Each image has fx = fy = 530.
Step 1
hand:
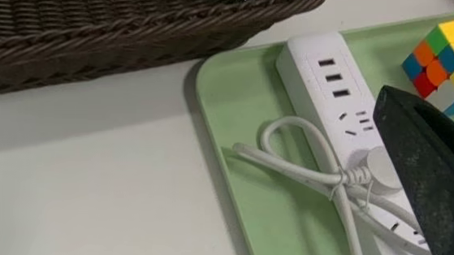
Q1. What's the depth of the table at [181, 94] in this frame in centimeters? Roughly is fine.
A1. 42 cm

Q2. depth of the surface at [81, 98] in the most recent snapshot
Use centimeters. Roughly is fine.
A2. 40 cm

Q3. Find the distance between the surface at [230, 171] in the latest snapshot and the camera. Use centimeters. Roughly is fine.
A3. 39 cm

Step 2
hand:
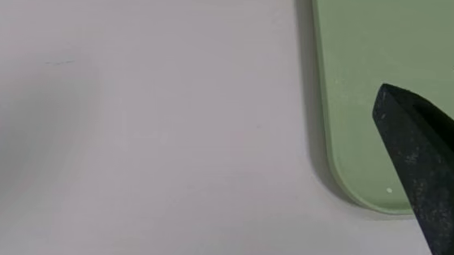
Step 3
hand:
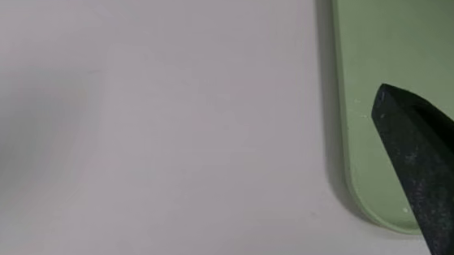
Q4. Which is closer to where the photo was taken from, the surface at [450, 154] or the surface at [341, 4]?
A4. the surface at [450, 154]

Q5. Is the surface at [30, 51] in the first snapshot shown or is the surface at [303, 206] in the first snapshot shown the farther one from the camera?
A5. the surface at [303, 206] in the first snapshot shown

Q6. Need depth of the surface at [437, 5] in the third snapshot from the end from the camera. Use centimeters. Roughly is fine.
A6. 52 cm

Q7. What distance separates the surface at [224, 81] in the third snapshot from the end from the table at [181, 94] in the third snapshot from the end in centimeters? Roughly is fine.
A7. 4 cm

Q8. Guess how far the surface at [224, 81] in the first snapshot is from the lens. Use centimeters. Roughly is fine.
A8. 43 cm

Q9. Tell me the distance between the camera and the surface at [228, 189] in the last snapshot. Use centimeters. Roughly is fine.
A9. 30 cm

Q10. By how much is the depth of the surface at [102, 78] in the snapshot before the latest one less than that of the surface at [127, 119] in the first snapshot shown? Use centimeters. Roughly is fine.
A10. 11 cm

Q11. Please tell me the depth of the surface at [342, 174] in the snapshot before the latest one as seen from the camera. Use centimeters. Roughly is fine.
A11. 30 cm

